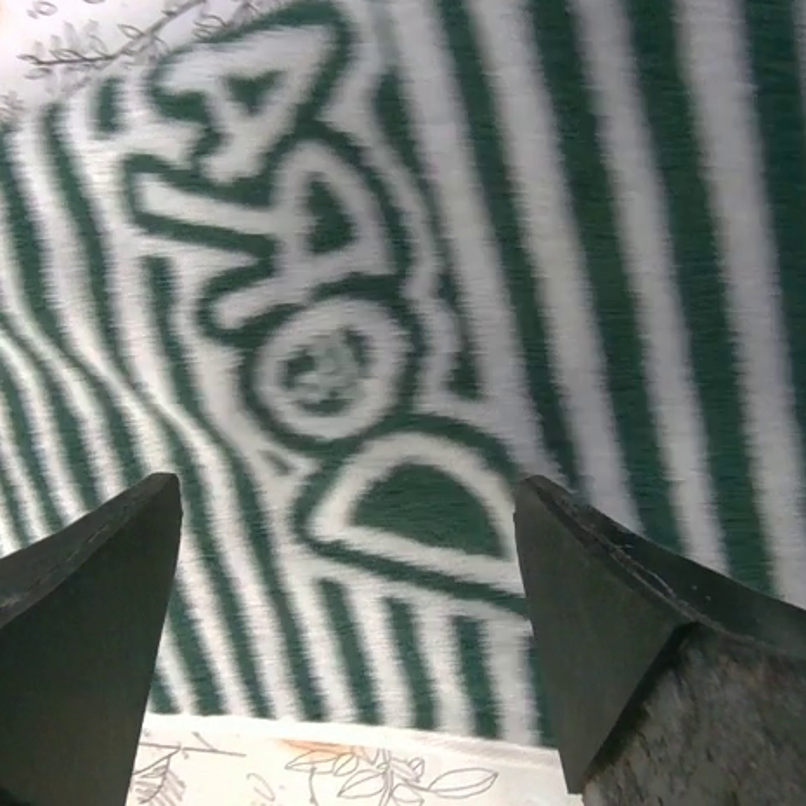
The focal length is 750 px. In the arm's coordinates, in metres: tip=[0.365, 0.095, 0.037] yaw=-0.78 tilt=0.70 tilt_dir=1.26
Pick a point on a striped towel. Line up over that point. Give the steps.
Striped towel: pixel (482, 229)
Spot straight below the gripper: (396, 438)
Error right in the picture ≈ 0.018 m
Error up in the picture ≈ 0.049 m
Picture right, in the arm's axes = (cos(yaw), sin(yaw)) = (cos(-0.78), sin(-0.78)) = (0.711, -0.703)
Picture up, in the arm's axes = (-sin(yaw), cos(yaw)) = (0.703, 0.711)
Move = error right × picture right + error up × picture up = 0.018 × (0.711, -0.703) + 0.049 × (0.703, 0.711) = (0.047, 0.022) m
New position = tip + move = (0.365, 0.095) + (0.047, 0.022) = (0.412, 0.117) m
Distance to move = √(0.047² + 0.022²) = 0.052 m
Lined up to begin with (within 0.02 m)? 0.052 ≥ 0.02, so no
